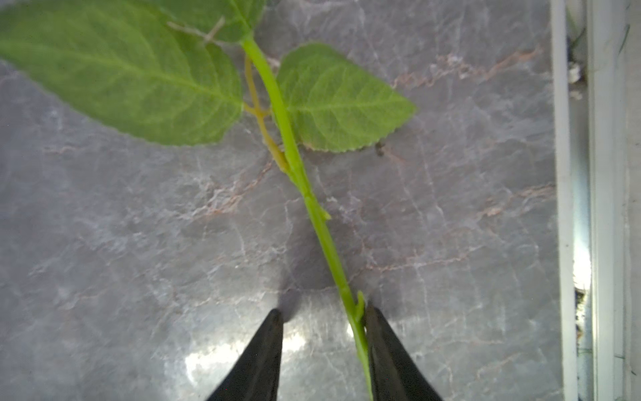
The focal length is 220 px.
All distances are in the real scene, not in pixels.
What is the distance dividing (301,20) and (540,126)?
93 mm

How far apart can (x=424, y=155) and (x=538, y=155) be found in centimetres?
4.2

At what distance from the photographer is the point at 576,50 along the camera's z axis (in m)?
0.08

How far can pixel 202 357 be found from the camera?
0.10 metres

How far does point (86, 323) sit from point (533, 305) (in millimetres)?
197

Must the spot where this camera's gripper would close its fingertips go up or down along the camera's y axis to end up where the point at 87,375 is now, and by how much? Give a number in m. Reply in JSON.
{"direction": "down", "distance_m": 0.032}

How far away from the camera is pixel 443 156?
0.278 feet

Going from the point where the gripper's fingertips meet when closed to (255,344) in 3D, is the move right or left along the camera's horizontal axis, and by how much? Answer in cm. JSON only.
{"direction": "left", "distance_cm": 2.0}

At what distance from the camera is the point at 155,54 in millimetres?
70

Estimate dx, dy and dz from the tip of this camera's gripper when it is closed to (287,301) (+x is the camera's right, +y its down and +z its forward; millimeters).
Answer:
(-15, -7, 3)

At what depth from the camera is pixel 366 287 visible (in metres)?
0.10

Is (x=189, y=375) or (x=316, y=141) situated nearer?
(x=316, y=141)

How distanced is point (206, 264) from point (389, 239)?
77 millimetres

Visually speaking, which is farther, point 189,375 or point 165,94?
point 189,375

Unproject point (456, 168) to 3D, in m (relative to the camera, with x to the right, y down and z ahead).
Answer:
(0.050, -0.009, 0.085)

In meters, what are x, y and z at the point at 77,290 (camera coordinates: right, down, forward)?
(-0.109, 0.041, 0.100)

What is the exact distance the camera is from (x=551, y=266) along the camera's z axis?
0.299 feet

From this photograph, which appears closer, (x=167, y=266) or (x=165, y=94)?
(x=165, y=94)

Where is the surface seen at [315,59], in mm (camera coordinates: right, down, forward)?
(-3, -43, 78)

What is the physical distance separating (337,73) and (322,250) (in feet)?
0.21

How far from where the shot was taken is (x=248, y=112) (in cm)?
8.4

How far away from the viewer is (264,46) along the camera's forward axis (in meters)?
0.08

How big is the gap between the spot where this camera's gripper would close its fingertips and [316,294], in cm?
1.0

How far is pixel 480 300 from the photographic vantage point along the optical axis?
0.10 metres

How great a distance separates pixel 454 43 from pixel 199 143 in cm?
9.7
